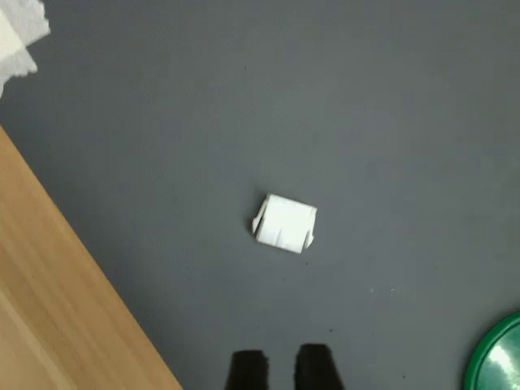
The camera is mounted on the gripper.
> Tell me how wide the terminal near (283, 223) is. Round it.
about 3 centimeters
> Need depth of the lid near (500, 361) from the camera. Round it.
about 28 centimeters
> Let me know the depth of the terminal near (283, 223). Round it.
about 25 centimeters
